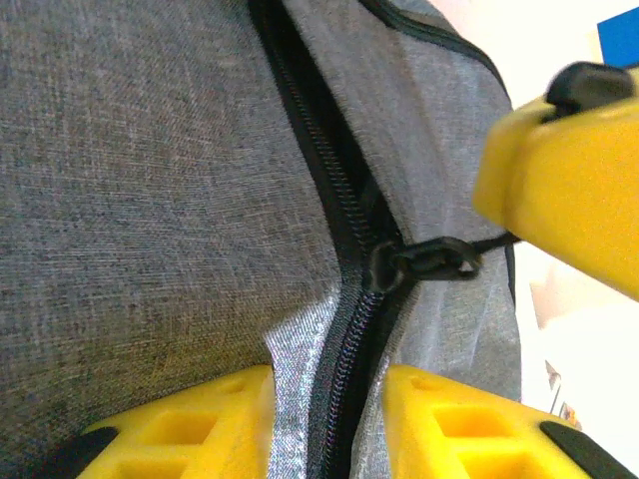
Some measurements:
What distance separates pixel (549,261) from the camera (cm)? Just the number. 59.5
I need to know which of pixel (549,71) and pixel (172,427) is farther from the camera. pixel (549,71)
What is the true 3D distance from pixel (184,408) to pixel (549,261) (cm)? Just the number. 64.4
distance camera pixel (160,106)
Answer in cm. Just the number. 8.7
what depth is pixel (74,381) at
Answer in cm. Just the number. 6.7
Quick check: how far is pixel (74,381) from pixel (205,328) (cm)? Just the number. 2.4
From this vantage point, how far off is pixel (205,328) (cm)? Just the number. 8.1
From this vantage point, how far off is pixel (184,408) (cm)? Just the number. 7.1
